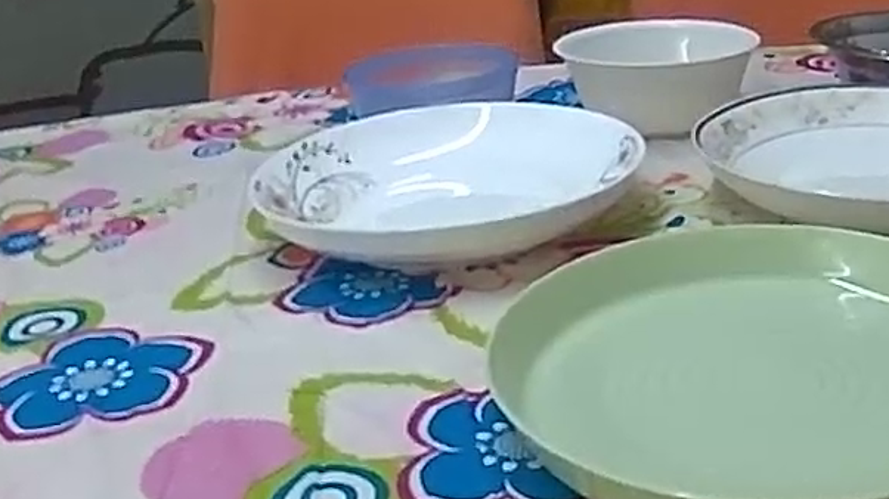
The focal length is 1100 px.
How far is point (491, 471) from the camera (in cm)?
31.7
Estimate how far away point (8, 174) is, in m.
0.643
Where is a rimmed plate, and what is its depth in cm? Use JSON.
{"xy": [880, 157], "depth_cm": 52.8}
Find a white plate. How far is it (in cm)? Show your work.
Location: (445, 179)
Edges: (251, 204), (642, 168)
Size in pixels = sqrt((642 - 251)**2 + (204 - 168)**2) = 393 px
Physical size ~ 17.5 cm
Distance = focal length * physical size / size in pixels = 1100 * 17.5 / 393 = 49.0 cm
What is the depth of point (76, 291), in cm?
46.1
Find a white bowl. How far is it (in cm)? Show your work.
Location: (659, 68)
Edges: (570, 78), (745, 78)
Size in pixels = 745 - 570 = 175 px
Physical size ~ 9.3 cm
Distance = focal length * physical size / size in pixels = 1100 * 9.3 / 175 = 58.5 cm
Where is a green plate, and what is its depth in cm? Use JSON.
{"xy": [777, 378], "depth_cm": 35.2}
